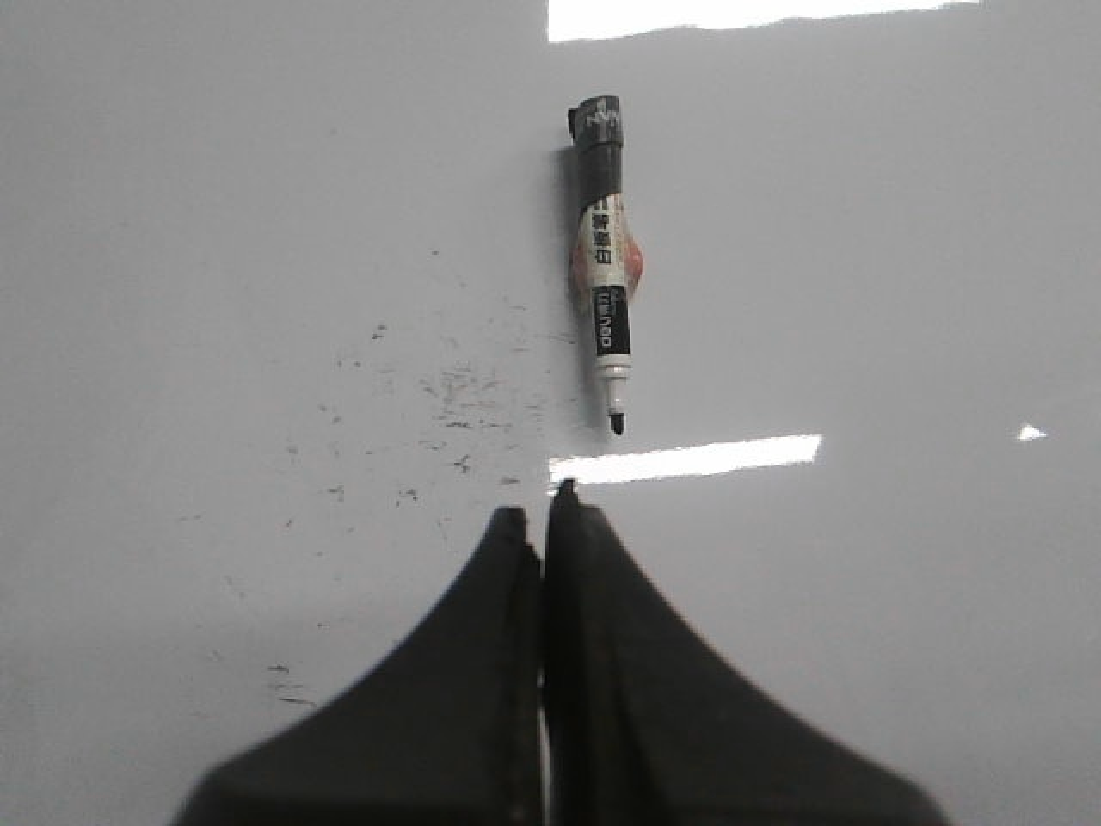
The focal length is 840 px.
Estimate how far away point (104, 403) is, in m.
0.335
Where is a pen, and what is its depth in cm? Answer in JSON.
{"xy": [606, 267], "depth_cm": 33.4}
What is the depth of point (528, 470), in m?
0.343
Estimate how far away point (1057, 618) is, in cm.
34.5
